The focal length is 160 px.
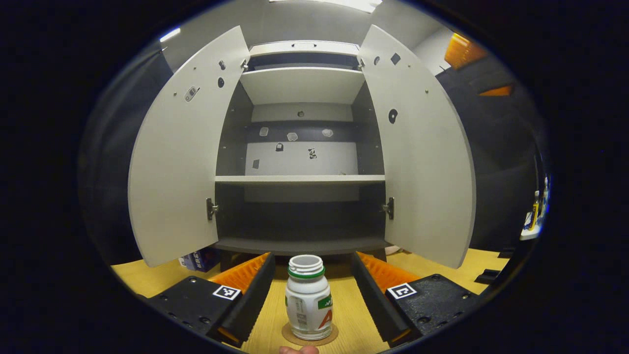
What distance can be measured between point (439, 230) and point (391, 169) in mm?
212

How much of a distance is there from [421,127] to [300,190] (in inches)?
18.68

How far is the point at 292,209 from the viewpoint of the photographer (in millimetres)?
601

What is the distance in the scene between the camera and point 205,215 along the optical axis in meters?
0.304

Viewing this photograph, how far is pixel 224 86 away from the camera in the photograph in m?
0.337

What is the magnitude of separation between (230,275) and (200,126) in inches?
13.69

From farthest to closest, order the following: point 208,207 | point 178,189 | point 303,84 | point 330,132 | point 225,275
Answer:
point 330,132 > point 303,84 > point 208,207 > point 178,189 > point 225,275

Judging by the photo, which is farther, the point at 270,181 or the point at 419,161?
the point at 270,181

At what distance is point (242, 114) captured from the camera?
54.2 centimetres

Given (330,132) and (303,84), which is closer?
(303,84)

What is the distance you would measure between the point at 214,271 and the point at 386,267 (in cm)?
51.8

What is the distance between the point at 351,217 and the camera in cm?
60.9

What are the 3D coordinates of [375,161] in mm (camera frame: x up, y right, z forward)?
(64, 199, 474)

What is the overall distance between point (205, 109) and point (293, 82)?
1.279ft

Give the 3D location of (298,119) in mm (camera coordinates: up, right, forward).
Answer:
(307, -69, 667)

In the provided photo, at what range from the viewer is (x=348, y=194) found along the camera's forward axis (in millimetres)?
606

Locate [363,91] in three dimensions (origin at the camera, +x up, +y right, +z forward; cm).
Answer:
(38.8, 19.8, 50.3)

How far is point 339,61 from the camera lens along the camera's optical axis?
51.3 cm

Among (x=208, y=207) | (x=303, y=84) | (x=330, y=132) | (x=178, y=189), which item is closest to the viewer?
(x=178, y=189)

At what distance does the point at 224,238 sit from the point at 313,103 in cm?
72.5

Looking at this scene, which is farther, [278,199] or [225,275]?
[278,199]

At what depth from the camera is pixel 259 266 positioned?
0.375 ft

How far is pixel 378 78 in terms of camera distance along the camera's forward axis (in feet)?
1.131
